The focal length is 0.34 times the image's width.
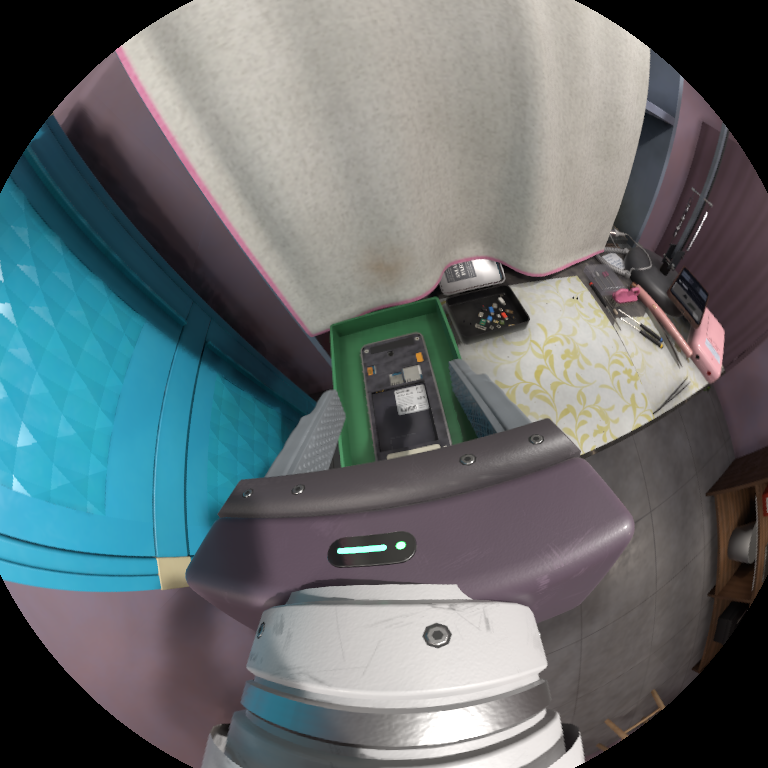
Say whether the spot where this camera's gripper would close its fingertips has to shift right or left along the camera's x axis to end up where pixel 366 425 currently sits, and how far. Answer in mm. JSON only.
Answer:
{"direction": "left", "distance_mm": 26}

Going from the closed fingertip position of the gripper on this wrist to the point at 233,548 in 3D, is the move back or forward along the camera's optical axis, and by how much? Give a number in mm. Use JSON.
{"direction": "back", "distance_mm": 135}

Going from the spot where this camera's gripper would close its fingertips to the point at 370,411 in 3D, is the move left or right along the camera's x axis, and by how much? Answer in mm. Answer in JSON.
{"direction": "left", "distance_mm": 21}

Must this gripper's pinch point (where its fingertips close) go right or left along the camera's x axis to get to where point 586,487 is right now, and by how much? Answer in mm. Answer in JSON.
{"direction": "right", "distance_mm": 36}

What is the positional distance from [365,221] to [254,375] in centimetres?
57.0

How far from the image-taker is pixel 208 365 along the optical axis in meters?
0.467

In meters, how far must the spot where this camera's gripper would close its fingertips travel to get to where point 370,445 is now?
0.087

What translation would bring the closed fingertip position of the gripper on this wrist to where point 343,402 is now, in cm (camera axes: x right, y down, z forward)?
(-5.1, 1.5, 8.3)

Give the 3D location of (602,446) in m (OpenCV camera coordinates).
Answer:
(0.226, 0.065, 0.195)

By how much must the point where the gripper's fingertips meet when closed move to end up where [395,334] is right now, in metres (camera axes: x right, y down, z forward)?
(0.005, -0.062, 0.113)

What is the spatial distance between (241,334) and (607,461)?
1.398 m

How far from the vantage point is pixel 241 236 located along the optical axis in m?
0.167

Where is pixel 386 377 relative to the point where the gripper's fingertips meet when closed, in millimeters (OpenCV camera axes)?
(-5, -11, 83)

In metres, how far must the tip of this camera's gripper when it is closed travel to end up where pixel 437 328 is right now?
0.136

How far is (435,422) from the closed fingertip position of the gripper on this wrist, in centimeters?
7.3

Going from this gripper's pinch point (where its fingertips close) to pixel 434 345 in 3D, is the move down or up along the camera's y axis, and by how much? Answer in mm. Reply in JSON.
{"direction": "up", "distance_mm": 47}

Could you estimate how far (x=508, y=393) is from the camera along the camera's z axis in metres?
0.244

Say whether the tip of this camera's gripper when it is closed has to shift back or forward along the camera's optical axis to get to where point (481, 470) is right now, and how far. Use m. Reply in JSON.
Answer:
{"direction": "back", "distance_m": 0.126}

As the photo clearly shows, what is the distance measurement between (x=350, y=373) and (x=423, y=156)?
23.3cm

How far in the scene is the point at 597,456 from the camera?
73.9cm
